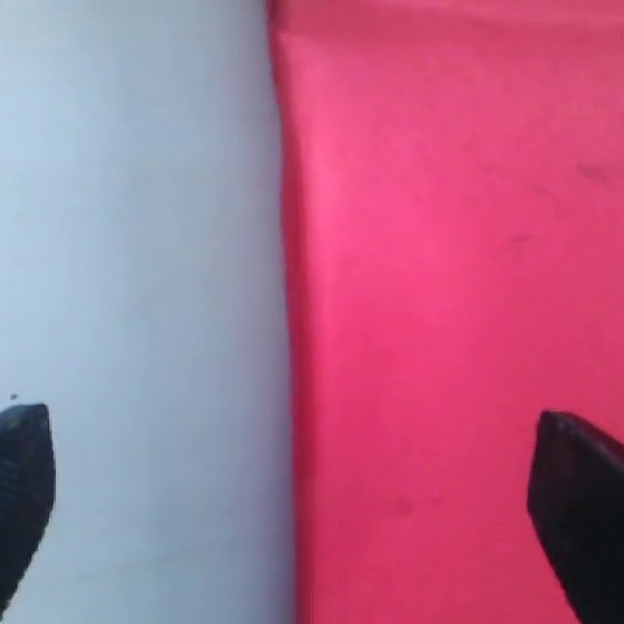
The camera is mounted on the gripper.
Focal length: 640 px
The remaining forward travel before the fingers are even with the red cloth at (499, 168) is 0.08m.
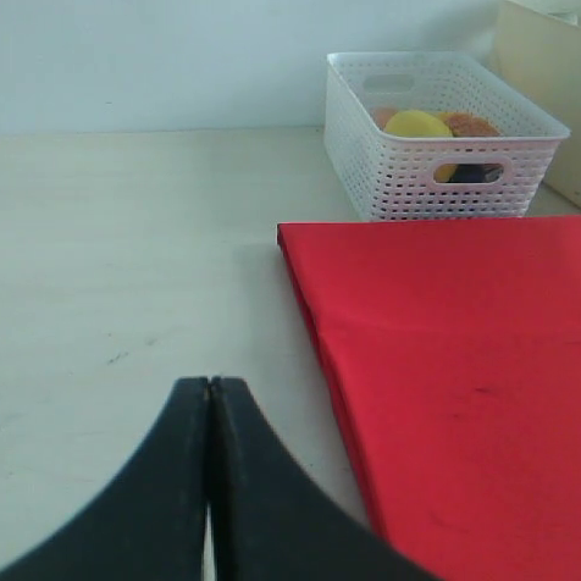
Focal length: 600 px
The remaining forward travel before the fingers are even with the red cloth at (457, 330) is 0.24m.
